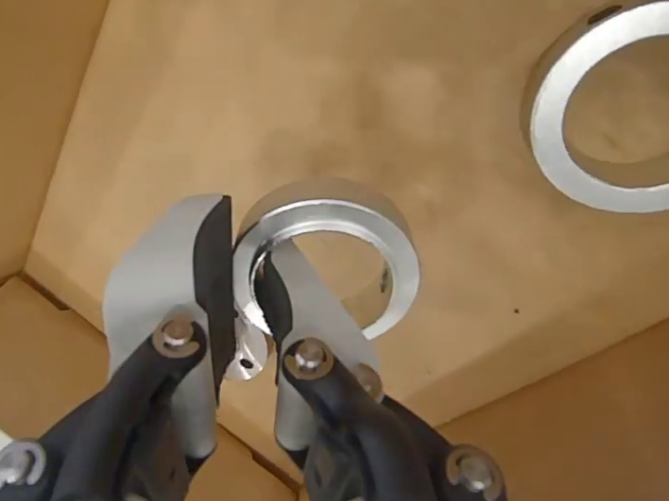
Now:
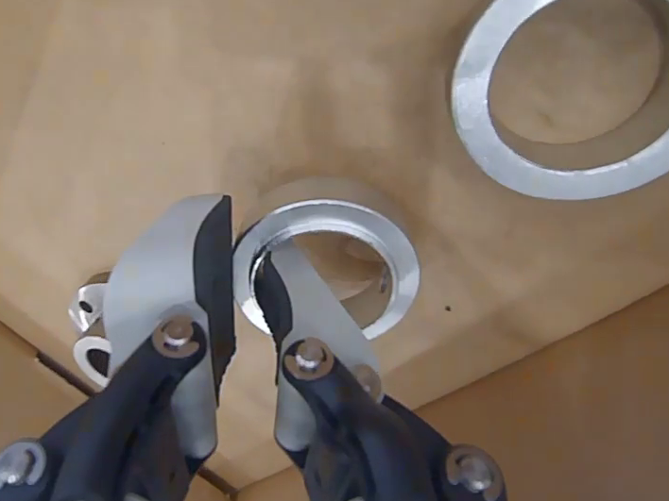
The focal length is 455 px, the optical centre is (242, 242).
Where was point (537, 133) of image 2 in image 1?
[603, 154]
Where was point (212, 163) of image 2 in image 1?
[302, 179]
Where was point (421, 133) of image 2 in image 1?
[498, 154]
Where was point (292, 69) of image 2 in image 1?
[382, 98]
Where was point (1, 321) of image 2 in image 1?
[86, 320]
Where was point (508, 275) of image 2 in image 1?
[574, 281]
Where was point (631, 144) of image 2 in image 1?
out of view
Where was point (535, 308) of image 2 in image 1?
[599, 311]
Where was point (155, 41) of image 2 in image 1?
[258, 73]
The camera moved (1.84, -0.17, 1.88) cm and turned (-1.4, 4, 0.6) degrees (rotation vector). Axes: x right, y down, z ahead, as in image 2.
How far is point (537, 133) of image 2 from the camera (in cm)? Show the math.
In image 1: (603, 154)
Lens distortion: too large to triangulate
Depth by eye ≈ 10.2 cm
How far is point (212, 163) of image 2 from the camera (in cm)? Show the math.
In image 1: (302, 179)
Lens distortion: small
Without the rotation = (302, 179) rotated by (1.4, -4, -0.6) degrees = (269, 168)
Parallax in x = 269 − 212 = 57 px
Pixels from centre = 269 − 242 = 27 px
Depth = (focal length × move right − pixels from centre × move ahead) / parallax = (455 × 1.84 − 27 × 1.88) / 57 = (837.2 − 50.76) / 57 = 786.44 / 57 = 13.8 cm
